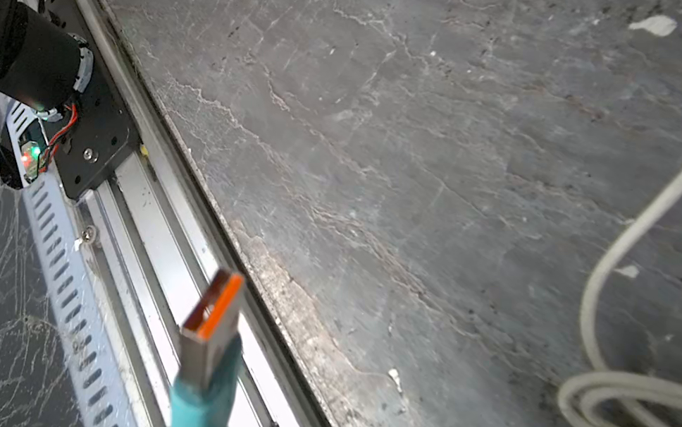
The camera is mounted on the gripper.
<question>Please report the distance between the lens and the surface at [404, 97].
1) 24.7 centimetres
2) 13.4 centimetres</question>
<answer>1) 24.7 centimetres</answer>
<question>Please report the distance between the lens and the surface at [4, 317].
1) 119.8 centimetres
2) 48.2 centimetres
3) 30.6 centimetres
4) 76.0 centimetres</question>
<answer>3) 30.6 centimetres</answer>
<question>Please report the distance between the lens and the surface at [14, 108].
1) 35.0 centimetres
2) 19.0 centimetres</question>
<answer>1) 35.0 centimetres</answer>
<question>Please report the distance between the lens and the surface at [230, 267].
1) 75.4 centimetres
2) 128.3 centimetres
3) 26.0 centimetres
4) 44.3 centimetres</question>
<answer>3) 26.0 centimetres</answer>
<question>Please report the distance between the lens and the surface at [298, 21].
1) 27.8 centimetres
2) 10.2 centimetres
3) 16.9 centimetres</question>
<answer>1) 27.8 centimetres</answer>
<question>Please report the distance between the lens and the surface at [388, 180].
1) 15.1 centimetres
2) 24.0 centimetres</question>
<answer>2) 24.0 centimetres</answer>
